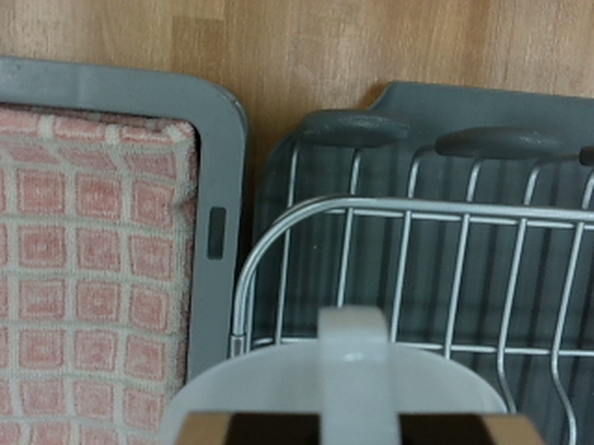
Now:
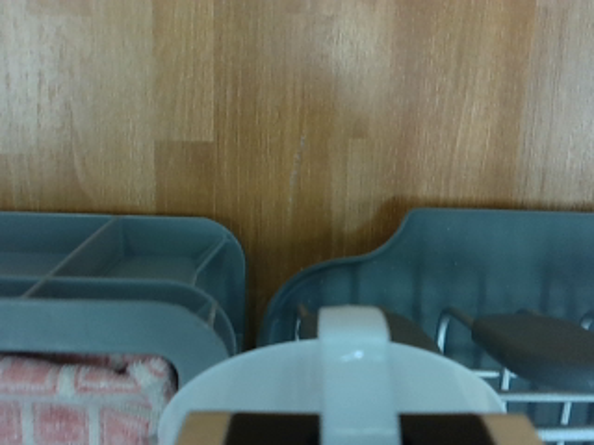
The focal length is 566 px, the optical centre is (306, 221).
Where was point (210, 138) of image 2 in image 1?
[221, 16]
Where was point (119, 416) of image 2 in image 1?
[149, 186]
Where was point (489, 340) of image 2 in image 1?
[449, 141]
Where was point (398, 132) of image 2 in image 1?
[383, 21]
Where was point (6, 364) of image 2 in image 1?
[63, 118]
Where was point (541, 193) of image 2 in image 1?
[503, 83]
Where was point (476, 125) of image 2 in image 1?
[450, 18]
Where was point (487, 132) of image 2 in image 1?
[459, 26]
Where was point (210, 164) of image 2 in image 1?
[220, 39]
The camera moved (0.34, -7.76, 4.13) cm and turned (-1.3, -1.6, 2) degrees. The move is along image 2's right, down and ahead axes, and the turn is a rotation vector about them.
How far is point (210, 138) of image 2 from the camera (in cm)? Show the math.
Match in image 1: (221, 16)
Lens distortion: small
Corrected for the turn = (221, 16) rotated by (1.3, 1.6, -2) degrees = (229, 5)
Shift in y = 5 - 138 = -133 px
Pixels from centre = 5 - 221 = -216 px
Depth = (focal length * move down - pixels from centre * move ahead) / shift = (566 * (-7.76) - (-216) * 4.13) / (-133) = (-4392.16 - (-892.08)) / (-133) = -3500.08 / (-133) = 26.3 cm
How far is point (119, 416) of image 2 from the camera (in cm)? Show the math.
Match in image 1: (149, 186)
Lens distortion: small
Corrected for the turn = (149, 186) rotated by (1.3, 1.6, -2) degrees = (164, 179)
Shift in y = 179 - 416 = -237 px
Pixels from centre = 179 - 221 = -42 px
Depth = (focal length * move down - pixels from centre * move ahead) / shift = (566 * (-7.76) - (-42) * 4.13) / (-237) = (-4392.16 - (-173.46)) / (-237) = -4218.7 / (-237) = 17.8 cm
